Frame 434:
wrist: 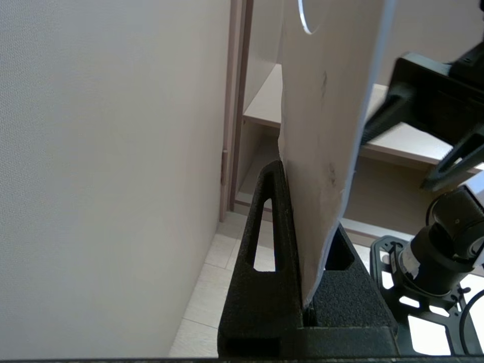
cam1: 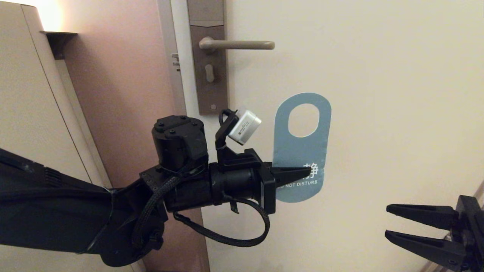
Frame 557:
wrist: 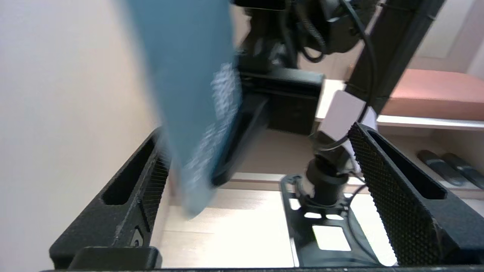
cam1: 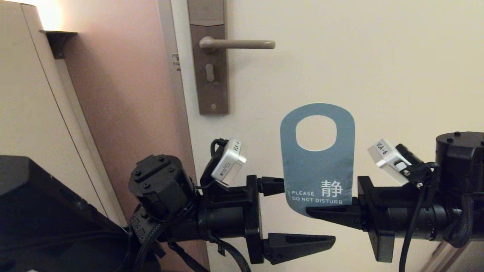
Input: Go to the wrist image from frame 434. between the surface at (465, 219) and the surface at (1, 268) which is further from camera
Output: surface at (465, 219)
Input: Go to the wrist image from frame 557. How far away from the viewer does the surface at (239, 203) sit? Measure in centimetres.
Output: 111.7
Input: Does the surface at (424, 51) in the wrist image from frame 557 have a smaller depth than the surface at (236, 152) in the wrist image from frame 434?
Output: Nope.
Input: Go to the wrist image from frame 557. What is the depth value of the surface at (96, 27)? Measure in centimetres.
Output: 46.3
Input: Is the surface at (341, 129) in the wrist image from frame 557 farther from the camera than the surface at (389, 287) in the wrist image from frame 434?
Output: Nope.
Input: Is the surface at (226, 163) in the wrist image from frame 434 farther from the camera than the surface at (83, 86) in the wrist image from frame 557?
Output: Yep.
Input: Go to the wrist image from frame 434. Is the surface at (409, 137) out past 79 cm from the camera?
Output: Yep.
